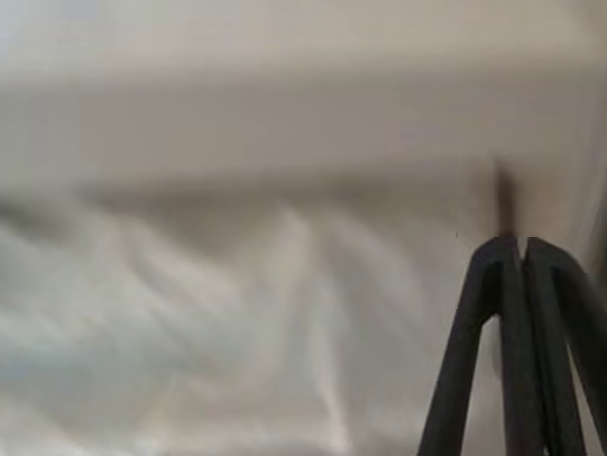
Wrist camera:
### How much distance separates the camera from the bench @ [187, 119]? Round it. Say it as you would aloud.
fifty-one centimetres

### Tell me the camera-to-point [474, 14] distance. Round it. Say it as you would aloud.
forty-nine centimetres

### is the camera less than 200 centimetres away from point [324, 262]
yep

